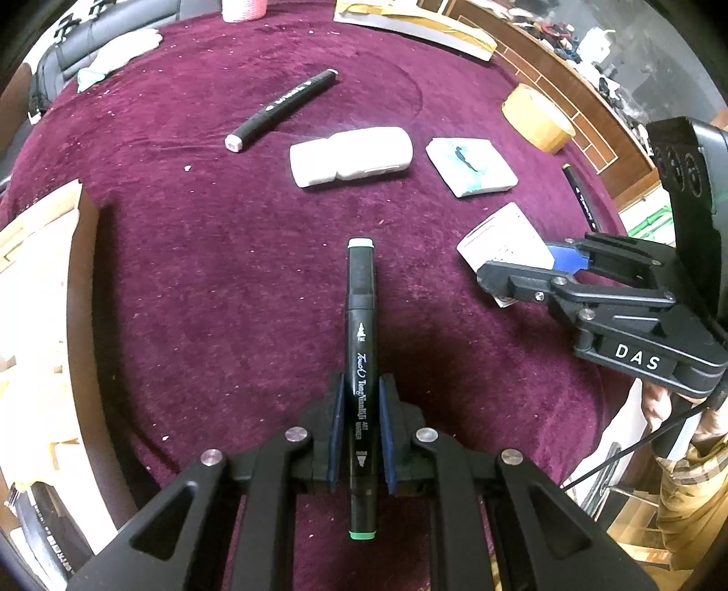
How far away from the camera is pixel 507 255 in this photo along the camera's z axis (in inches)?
5.39

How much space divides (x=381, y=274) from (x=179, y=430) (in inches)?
5.88

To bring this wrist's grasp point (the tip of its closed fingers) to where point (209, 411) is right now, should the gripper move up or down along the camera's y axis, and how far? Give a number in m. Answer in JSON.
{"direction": "down", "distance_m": 0.020}

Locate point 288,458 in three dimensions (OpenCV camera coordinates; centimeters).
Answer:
(-2.1, 4.2, 6.8)

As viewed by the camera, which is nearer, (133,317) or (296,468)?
(296,468)

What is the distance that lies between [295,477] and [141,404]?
116 mm

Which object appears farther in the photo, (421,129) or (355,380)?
(421,129)

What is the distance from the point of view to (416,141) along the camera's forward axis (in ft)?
0.705

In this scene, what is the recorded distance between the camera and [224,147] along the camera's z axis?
0.558 feet

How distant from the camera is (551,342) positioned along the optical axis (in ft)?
0.620

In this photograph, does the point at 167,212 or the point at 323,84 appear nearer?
the point at 167,212

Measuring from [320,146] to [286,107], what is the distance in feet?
0.261

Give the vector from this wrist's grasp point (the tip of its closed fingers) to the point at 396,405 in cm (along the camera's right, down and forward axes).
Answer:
(1.3, 0.0, -3.5)

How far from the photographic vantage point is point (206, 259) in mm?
146

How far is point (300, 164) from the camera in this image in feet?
0.498

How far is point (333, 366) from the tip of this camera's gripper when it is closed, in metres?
0.023

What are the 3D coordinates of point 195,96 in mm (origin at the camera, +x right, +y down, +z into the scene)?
(-166, -211, 180)

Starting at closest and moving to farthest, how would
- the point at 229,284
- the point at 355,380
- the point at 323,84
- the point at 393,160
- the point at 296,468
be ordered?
the point at 296,468, the point at 355,380, the point at 229,284, the point at 393,160, the point at 323,84

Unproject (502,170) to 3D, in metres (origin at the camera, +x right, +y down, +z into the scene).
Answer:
(0.126, -0.123, 0.205)

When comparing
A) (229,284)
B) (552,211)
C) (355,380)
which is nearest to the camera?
(355,380)

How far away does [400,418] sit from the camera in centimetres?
8.8

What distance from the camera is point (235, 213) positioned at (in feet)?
0.519

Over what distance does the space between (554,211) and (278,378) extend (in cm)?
31.3

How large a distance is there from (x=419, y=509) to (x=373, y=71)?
1.361ft

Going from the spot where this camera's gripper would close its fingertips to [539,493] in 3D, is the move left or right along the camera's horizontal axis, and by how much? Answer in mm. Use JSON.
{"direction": "right", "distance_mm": 46}

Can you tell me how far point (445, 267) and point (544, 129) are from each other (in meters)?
0.283

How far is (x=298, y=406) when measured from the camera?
0.137 m
